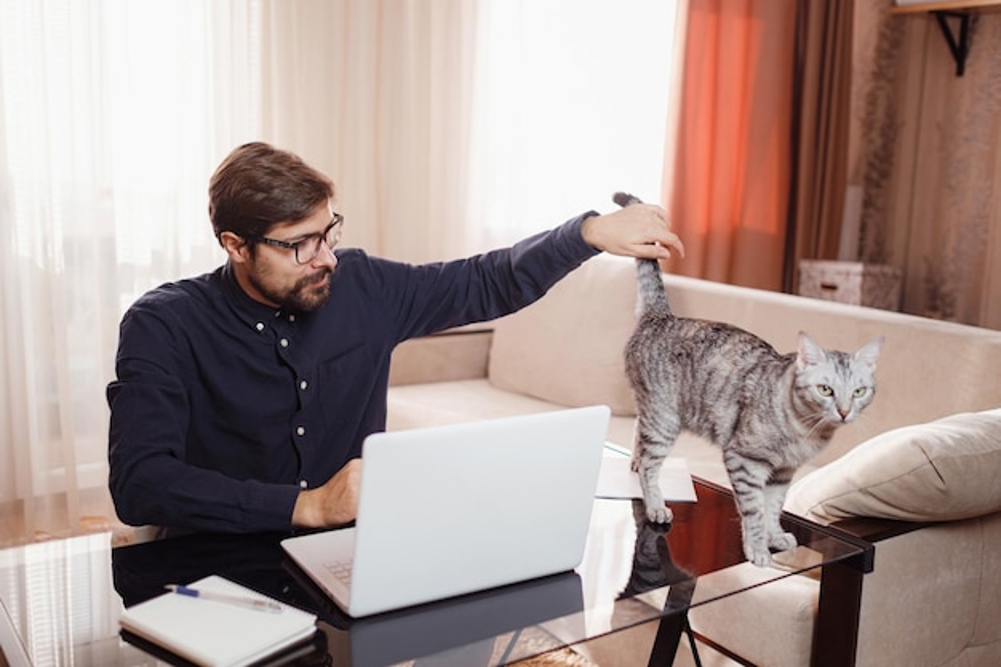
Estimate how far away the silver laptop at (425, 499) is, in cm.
115.2
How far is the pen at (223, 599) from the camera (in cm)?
110.9
